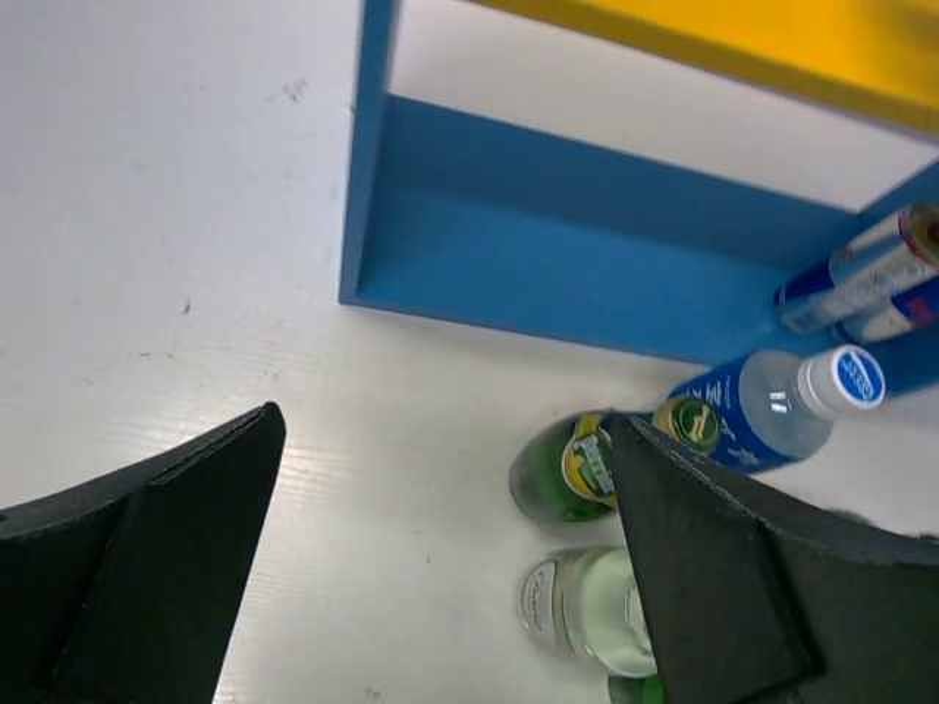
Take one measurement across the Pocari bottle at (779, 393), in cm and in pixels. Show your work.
Real size ≈ 5.7 cm
Endpoints: (763, 351), (803, 458)
Size in the image = √((803 − 763)² + (458 − 351)²) = 114 px
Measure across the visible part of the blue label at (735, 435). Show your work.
Real size ≈ 5.8 cm
Endpoints: (705, 373), (753, 472)
Size in the image = √((753 − 705)² + (472 − 373)²) = 110 px
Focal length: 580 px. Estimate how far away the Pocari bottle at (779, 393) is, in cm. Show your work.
Depth = focal length × real size / size in the image = 580 × 5.7 / 114 = 29.0 cm
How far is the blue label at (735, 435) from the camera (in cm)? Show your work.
Depth = focal length × real size / size in the image = 580 × 5.8 / 110 = 30.6 cm
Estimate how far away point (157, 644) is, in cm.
9.1
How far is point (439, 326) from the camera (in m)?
0.442
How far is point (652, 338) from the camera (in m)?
0.474
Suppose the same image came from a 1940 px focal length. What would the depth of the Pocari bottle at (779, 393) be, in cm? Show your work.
Depth = focal length × real size / size in the image = 1940 × 5.7 / 114 = 97.0 cm
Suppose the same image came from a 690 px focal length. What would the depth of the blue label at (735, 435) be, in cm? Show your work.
Depth = focal length × real size / size in the image = 690 × 5.8 / 110 = 36.4 cm
